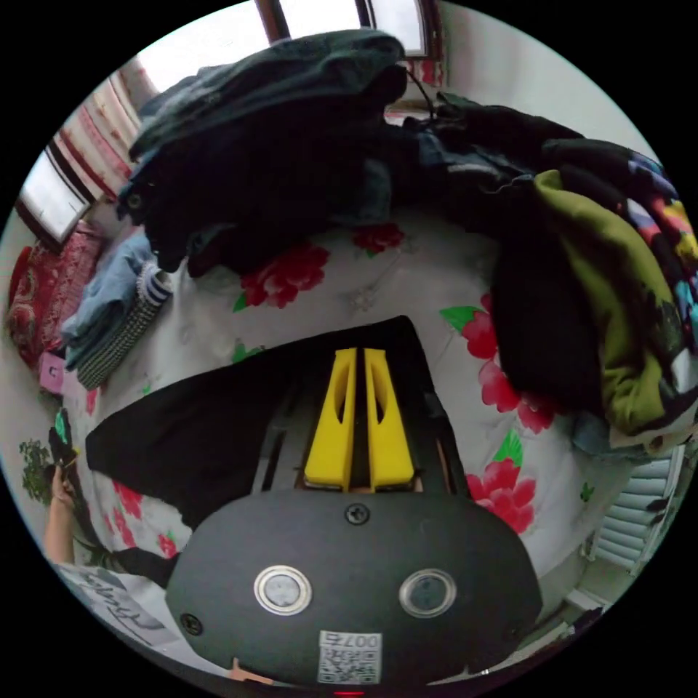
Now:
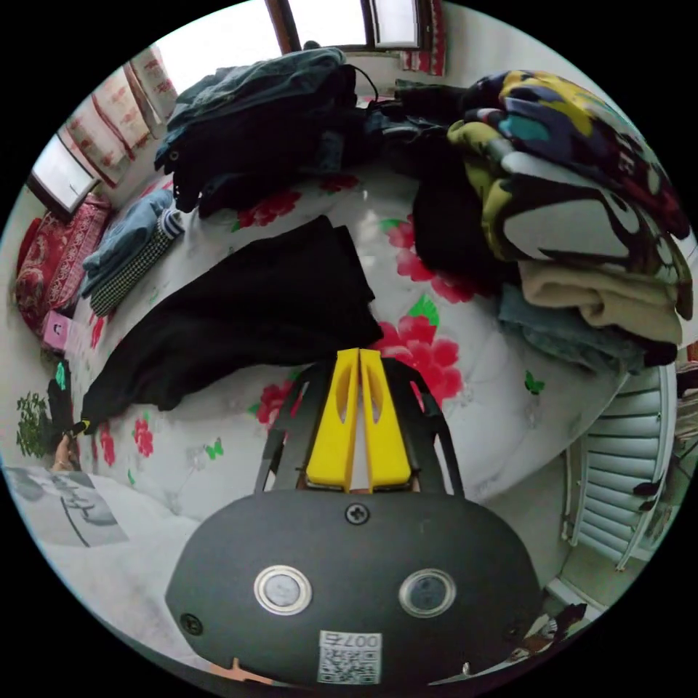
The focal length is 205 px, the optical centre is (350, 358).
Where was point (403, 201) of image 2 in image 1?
[471, 273]
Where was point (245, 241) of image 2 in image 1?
[257, 332]
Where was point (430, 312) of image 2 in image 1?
[515, 451]
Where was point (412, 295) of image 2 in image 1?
[498, 432]
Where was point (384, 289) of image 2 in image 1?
[468, 428]
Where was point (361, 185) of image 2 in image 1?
[411, 242]
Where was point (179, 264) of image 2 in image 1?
[170, 348]
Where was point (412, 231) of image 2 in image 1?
[492, 327]
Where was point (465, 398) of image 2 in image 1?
[533, 527]
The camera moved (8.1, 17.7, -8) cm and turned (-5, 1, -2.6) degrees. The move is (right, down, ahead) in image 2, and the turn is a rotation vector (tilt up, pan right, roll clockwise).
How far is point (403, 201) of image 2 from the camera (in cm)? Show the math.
In image 1: (471, 273)
Lens distortion: too large to triangulate
Depth by eye ≈ 34.6 cm
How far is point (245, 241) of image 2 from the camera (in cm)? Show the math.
In image 1: (257, 332)
Lens distortion: too large to triangulate
Depth by eye ≈ 36.2 cm
